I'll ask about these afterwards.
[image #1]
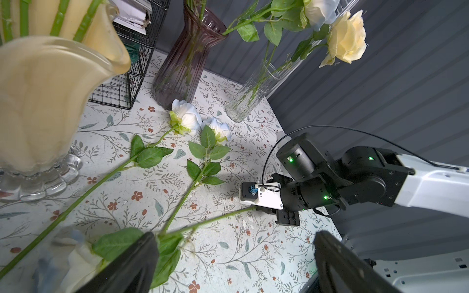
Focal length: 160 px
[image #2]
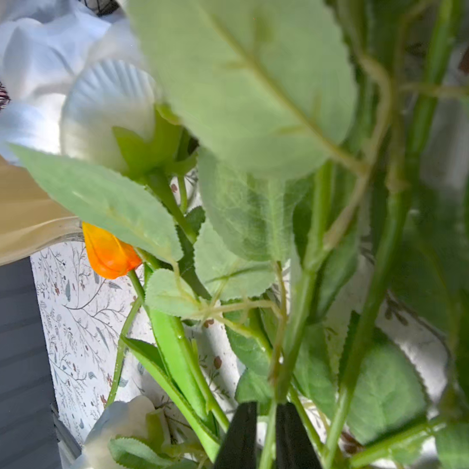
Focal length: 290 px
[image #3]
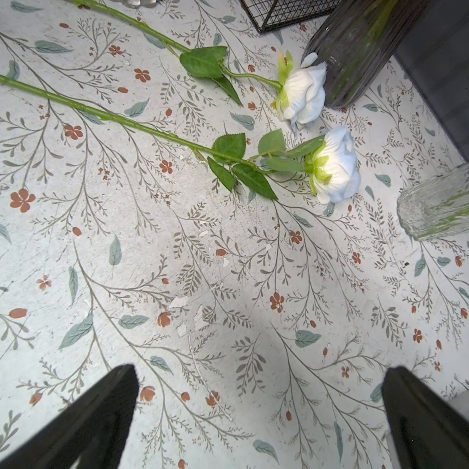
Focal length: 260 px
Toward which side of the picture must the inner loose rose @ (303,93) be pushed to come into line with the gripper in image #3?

left

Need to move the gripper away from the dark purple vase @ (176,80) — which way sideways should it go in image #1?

right

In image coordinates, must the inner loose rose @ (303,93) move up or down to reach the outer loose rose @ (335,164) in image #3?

down

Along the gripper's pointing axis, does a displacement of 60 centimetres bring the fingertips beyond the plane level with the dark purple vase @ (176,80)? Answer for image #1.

yes

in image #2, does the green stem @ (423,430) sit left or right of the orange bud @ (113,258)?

right

